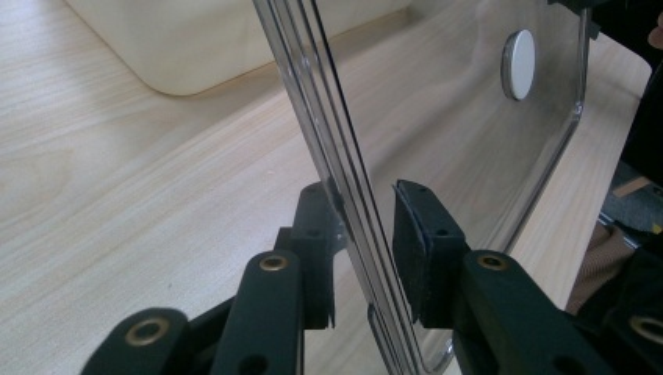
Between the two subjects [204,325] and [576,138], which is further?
[576,138]

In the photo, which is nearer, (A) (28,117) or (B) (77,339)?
(B) (77,339)

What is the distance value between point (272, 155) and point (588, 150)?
0.263m

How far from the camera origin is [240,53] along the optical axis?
21.3 cm

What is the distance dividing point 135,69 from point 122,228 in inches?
3.99

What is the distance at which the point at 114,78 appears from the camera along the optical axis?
20.8cm

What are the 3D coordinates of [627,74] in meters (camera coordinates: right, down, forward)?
(0.335, -0.129, 0.382)

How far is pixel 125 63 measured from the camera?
21.7 cm

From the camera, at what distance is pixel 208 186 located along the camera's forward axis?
0.186m

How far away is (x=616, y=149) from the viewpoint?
0.291m

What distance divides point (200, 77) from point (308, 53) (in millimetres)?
155

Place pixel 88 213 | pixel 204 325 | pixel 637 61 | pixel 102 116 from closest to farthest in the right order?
pixel 204 325, pixel 88 213, pixel 102 116, pixel 637 61

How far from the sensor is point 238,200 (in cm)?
18.6

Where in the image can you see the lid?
(438, 117)

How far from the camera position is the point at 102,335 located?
140mm

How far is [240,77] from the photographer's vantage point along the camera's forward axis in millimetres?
235

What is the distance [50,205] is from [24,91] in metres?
0.078

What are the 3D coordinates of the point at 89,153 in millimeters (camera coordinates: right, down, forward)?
(-128, -18, 179)
